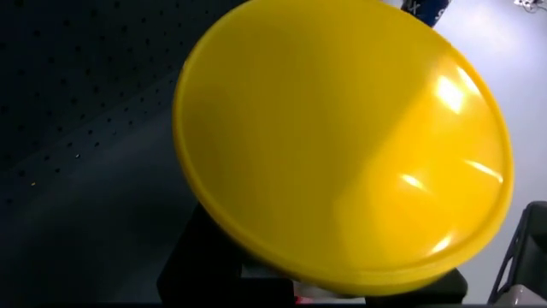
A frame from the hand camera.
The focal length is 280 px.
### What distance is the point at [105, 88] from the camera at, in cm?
I'd estimate 31.6 centimeters.

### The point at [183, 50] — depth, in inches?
The point at [183, 50] sits about 15.3 inches away.

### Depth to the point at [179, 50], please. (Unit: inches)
The point at [179, 50] sits about 15.0 inches away.

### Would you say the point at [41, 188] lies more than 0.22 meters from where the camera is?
Yep

